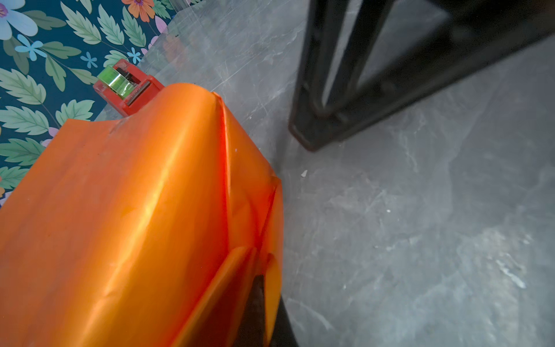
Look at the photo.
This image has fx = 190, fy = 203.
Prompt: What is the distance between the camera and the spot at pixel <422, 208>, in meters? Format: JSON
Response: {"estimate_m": 0.115}

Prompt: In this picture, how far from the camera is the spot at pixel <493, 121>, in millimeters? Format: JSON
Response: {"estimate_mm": 121}

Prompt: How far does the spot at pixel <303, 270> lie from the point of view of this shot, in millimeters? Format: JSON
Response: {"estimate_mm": 124}

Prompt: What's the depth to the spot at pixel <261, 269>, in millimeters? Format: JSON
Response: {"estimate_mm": 106}

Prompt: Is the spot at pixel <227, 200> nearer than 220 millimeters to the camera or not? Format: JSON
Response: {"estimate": true}

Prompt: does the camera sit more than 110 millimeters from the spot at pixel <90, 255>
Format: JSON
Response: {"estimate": false}

